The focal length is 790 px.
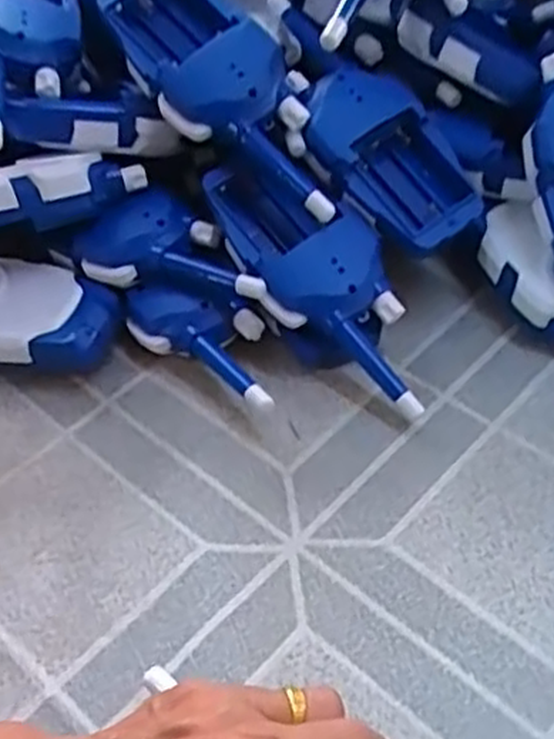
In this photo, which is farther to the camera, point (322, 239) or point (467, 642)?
point (322, 239)

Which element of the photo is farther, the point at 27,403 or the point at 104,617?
the point at 27,403

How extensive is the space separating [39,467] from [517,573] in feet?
0.778

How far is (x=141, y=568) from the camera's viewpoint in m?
0.360

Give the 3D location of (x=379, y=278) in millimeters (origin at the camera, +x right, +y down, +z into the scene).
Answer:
(52, -45, 403)

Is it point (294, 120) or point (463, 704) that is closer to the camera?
point (463, 704)

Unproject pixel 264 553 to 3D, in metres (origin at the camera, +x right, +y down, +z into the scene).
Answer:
(-0.006, 0.085, 0.360)

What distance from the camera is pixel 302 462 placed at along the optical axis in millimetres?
390

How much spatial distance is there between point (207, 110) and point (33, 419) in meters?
0.179

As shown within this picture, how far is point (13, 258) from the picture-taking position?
0.446 m

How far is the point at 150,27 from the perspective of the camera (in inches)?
16.69

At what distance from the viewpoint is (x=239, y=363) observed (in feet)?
1.406

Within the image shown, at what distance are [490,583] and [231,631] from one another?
0.381ft

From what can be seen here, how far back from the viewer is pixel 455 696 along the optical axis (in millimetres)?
311

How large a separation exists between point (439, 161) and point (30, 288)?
0.734 feet

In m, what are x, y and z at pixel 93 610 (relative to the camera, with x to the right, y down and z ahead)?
(-0.082, 0.108, 0.349)

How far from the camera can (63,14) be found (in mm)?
419

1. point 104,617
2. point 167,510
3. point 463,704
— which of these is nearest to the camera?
point 463,704

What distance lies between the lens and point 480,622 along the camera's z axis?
0.330m

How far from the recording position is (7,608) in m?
0.349

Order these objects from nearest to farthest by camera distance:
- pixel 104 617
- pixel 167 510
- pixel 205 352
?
pixel 104 617 < pixel 167 510 < pixel 205 352

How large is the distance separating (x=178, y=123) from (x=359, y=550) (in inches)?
8.84

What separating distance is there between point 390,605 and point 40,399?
0.216 m
